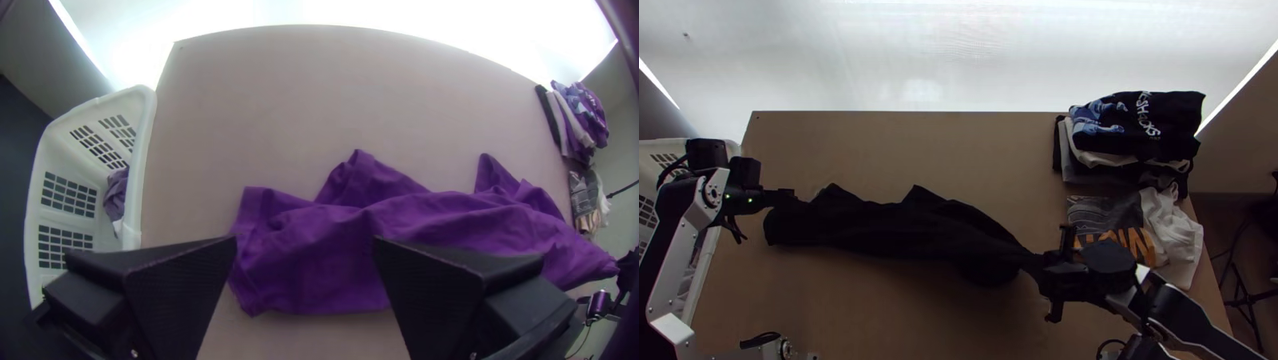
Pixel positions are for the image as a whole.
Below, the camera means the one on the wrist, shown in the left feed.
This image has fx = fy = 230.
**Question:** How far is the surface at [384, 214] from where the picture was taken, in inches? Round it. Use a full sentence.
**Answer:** The z-distance from the camera to the surface at [384, 214] is 8 inches.

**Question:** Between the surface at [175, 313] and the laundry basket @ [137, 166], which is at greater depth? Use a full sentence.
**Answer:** Seen from the camera, of the surface at [175, 313] and the laundry basket @ [137, 166] the further one is the laundry basket @ [137, 166].

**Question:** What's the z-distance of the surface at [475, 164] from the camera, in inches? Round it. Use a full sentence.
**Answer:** The surface at [475, 164] lies at roughly 10 inches from the camera.

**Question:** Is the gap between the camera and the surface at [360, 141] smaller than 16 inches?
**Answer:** Yes

